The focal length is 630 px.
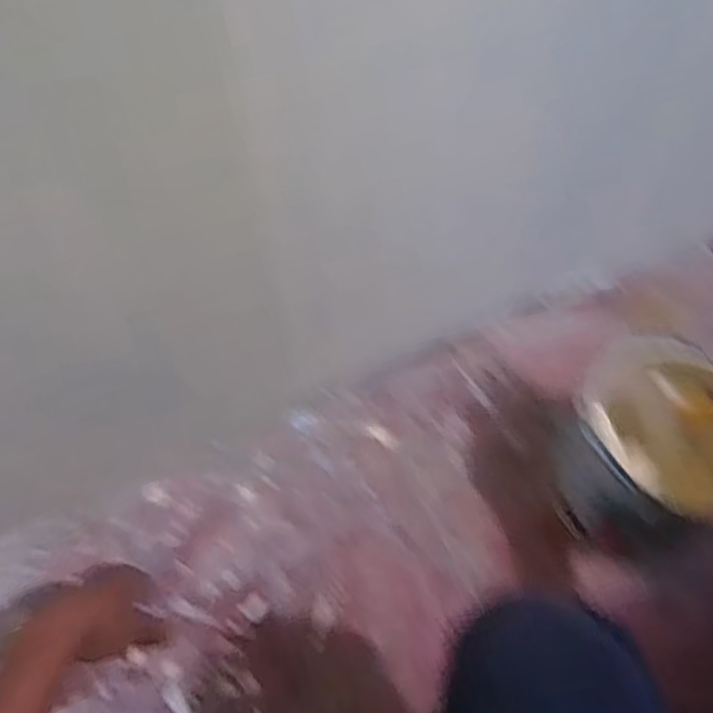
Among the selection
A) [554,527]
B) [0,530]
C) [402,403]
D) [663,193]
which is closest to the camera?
[0,530]

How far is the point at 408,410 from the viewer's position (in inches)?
33.80

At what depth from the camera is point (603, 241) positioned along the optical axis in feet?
3.094

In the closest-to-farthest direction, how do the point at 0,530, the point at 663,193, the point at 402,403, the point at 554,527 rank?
1. the point at 0,530
2. the point at 554,527
3. the point at 402,403
4. the point at 663,193

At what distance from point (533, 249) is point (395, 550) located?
18.23 inches

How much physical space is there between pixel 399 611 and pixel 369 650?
48 mm

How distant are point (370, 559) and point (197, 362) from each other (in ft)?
1.016

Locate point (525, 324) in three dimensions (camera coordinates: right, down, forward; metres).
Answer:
(0.244, -0.052, 0.933)

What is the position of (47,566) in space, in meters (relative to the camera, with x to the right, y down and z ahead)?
(-0.346, 0.226, 0.746)

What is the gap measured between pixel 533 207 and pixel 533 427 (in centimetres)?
32.0

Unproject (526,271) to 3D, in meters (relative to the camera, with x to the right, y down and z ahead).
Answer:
(0.250, -0.131, 0.932)

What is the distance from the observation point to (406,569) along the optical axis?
765mm

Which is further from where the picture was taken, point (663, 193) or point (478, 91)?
point (663, 193)

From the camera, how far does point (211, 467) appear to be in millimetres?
828

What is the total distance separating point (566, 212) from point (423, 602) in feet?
1.849

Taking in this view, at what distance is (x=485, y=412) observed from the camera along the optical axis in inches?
33.77

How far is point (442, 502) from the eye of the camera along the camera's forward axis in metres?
0.800

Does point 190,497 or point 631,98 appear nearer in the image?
point 190,497

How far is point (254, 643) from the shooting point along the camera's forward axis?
28.69 inches

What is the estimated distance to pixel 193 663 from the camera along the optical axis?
71.8 centimetres

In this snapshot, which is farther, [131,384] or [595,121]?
[595,121]

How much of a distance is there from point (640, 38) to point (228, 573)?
91.3cm

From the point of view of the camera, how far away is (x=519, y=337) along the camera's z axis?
0.923 m
